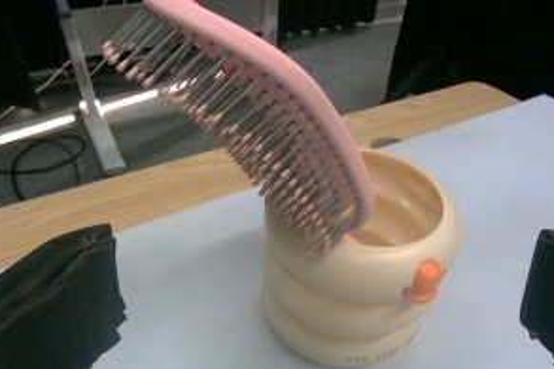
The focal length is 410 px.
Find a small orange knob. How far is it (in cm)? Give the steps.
Position in the image: (428, 282)
Edges: (415, 302), (436, 264)
Apparent span = √((436 - 415)² + (302 - 264)²) = 43 px
Actual span ≈ 2.0 cm
Depth = focal length × actual span / apparent span = 410 × 2.0 / 43 = 19.1 cm
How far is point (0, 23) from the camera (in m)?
1.213
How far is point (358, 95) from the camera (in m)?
1.815
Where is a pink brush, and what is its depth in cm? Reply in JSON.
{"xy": [259, 105], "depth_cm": 11.6}
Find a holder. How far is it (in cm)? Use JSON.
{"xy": [363, 284], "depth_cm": 18.6}
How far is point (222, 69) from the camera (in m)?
0.109
